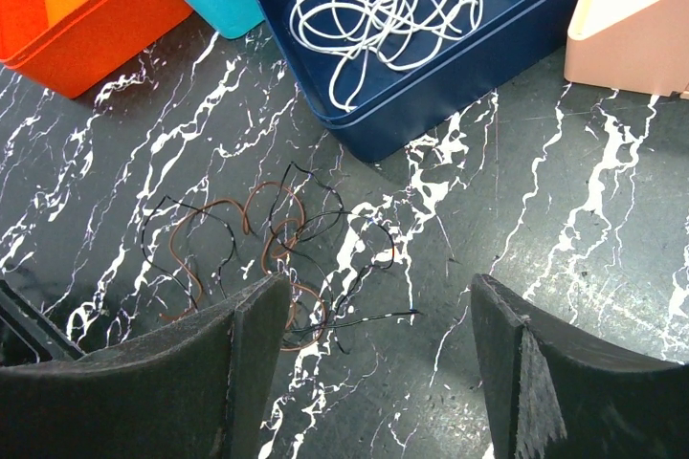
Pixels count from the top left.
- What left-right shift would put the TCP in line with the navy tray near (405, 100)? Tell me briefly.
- Should be 0.014 m right.
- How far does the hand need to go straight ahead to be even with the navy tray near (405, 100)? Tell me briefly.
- Looks like 0.142 m.
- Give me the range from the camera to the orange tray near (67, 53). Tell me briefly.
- Maybe 0.383 m.
